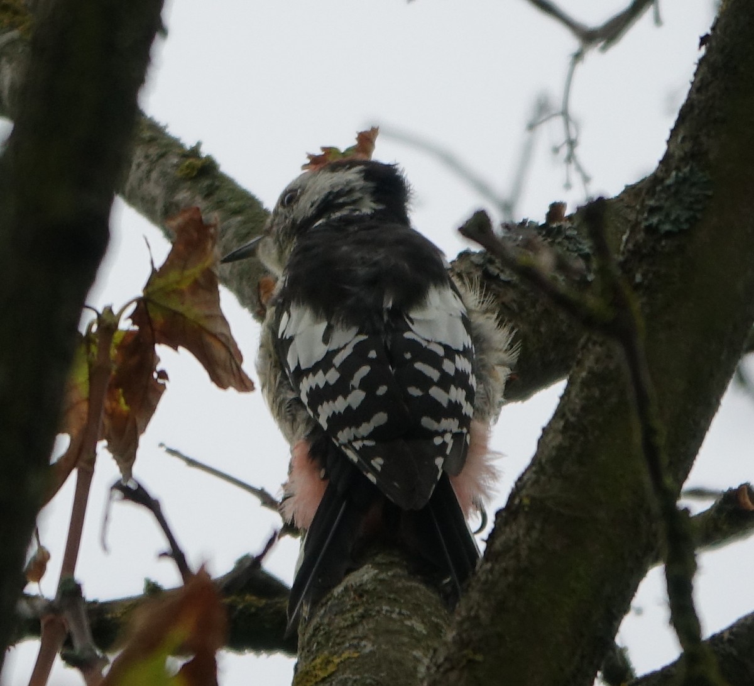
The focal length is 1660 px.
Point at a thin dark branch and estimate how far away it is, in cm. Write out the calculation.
Pixel: (644, 402)
Edges: (584, 210), (716, 681)
Span in the image = sqrt((716 - 584)**2 + (681 - 210)**2) = 489 px
Physical span ~ 19.0 cm
Distance from the camera = focal length * physical span / span in the image = 1660 * 19.0 / 489 = 64.5 cm
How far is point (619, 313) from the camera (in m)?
0.651
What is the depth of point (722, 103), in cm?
72.5
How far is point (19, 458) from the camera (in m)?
0.521
